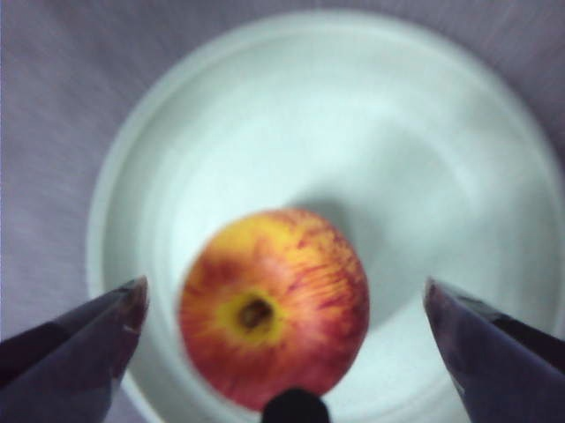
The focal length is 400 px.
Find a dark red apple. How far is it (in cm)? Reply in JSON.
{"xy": [274, 304], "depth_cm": 12.1}
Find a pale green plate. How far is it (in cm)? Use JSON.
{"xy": [425, 158], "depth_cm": 17.7}
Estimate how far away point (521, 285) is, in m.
0.174
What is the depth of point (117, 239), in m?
0.186
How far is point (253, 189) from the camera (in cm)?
18.9
